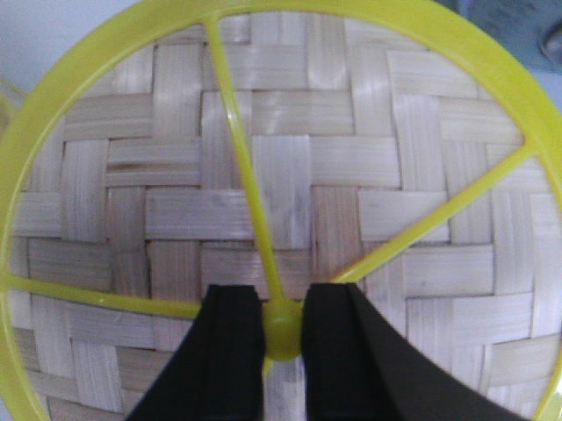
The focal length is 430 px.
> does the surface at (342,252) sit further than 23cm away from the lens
no
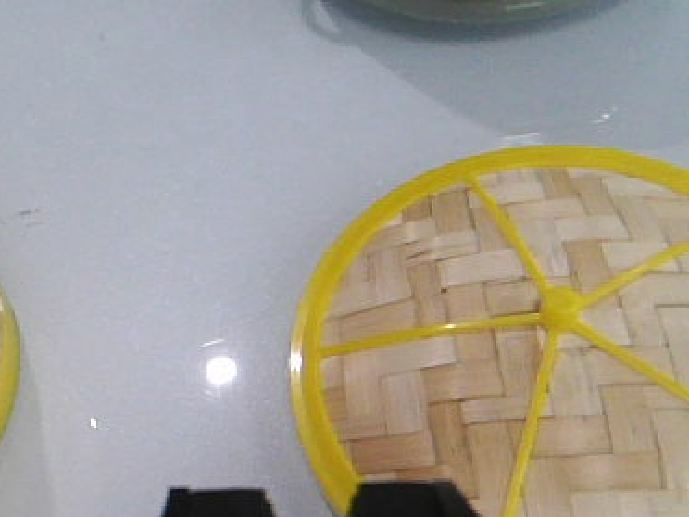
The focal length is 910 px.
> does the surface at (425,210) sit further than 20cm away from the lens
yes
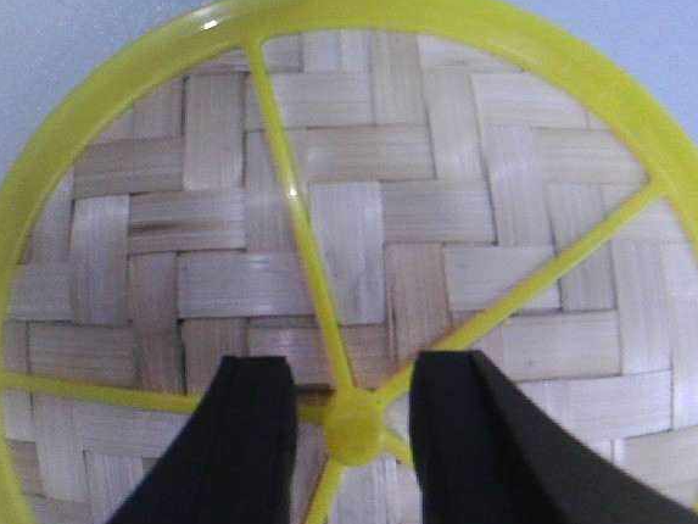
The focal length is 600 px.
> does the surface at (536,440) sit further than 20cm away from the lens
no
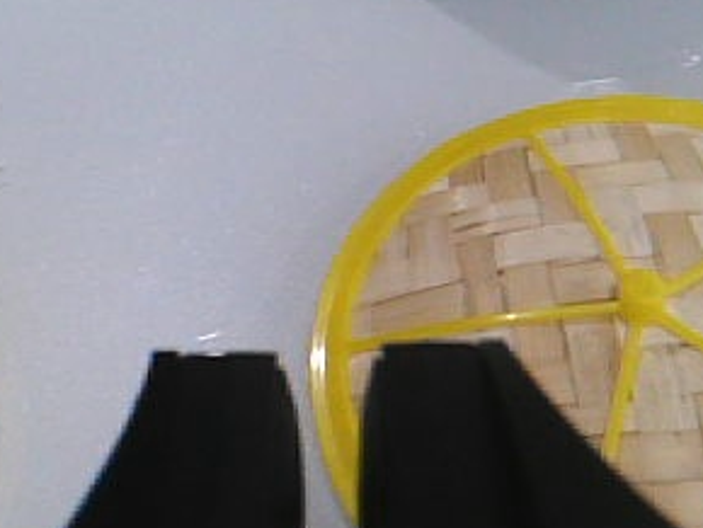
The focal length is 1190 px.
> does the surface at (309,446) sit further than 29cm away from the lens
yes
